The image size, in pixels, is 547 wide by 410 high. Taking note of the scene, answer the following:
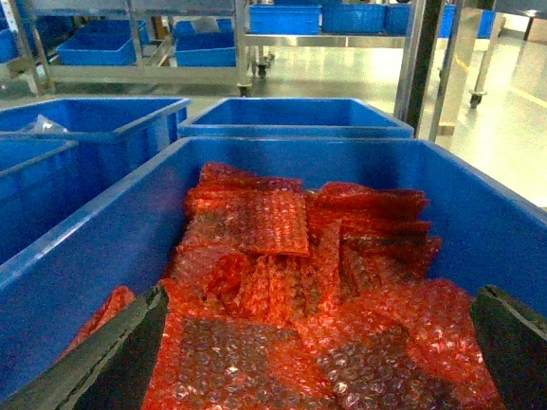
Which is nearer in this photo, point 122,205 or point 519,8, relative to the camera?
point 122,205

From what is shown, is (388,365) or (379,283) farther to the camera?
(379,283)

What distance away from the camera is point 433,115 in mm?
809

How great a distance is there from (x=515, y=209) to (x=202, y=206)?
0.334 m

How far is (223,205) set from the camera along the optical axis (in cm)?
47.1

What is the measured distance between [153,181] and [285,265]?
0.530 feet

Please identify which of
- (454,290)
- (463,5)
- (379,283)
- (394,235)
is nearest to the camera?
(454,290)

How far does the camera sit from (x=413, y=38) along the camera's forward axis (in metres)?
0.737

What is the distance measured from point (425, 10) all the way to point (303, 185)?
44.2 centimetres

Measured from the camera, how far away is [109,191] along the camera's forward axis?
12.81 inches

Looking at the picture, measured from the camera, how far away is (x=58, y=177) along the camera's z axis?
0.494 m

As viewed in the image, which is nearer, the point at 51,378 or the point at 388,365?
the point at 51,378

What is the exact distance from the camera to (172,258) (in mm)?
435

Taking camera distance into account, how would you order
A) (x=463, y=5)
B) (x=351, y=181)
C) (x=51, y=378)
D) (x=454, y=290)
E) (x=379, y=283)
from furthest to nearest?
(x=463, y=5)
(x=351, y=181)
(x=379, y=283)
(x=454, y=290)
(x=51, y=378)

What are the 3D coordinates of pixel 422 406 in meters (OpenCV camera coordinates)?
(0.084, 0.115, 0.210)

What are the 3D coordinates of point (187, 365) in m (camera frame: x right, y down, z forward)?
(-0.051, 0.096, 0.226)

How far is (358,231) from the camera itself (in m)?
0.436

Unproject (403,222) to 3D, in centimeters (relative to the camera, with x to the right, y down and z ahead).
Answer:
(15.6, 2.0, 45.2)

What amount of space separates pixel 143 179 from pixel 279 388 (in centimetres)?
23.8

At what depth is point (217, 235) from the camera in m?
0.411

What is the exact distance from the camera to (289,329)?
273mm

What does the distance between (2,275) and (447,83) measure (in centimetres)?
79.3

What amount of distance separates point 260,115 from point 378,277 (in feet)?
2.253
